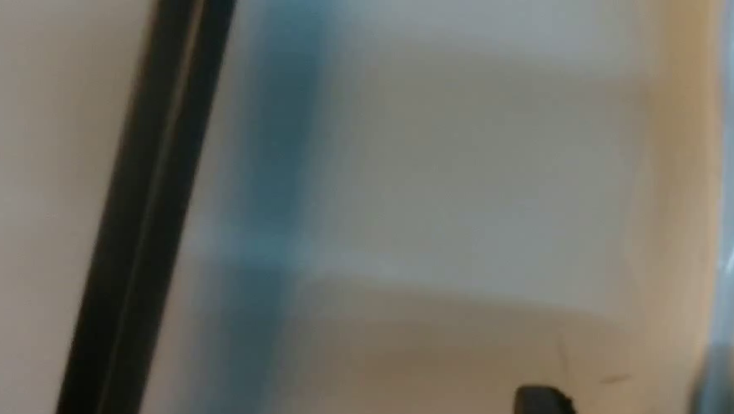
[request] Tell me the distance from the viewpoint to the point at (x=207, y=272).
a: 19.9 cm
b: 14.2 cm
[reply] b
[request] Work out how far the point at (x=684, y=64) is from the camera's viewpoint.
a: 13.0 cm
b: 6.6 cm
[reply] a
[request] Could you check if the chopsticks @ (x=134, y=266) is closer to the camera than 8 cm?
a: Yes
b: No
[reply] b
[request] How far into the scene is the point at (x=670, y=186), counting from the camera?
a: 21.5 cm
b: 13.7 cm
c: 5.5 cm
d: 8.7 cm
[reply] b
